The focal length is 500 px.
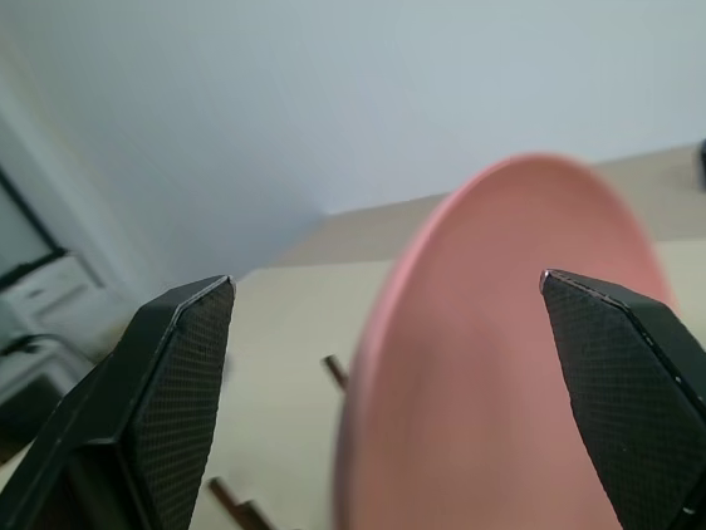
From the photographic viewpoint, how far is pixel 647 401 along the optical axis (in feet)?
0.228

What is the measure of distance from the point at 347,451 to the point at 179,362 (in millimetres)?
36

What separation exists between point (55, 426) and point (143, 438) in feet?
0.033

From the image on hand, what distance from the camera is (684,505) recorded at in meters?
0.063

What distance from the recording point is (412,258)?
0.100 meters

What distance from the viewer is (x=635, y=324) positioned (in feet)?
0.240

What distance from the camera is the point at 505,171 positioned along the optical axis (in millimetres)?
127

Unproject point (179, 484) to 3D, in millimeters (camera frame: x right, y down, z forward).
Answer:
(-25, 31, 69)

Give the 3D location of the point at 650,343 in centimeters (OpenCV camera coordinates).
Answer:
(4.2, 1.1, 7.0)

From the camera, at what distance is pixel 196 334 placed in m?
0.078

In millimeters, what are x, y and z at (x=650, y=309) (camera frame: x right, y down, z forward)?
(45, 7, 75)

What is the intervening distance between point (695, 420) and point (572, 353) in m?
0.031

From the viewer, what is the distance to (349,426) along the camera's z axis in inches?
3.54

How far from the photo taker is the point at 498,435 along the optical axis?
96 millimetres

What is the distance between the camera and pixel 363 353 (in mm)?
93

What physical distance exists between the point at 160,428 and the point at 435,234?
6.5cm

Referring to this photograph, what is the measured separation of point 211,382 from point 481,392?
51 millimetres
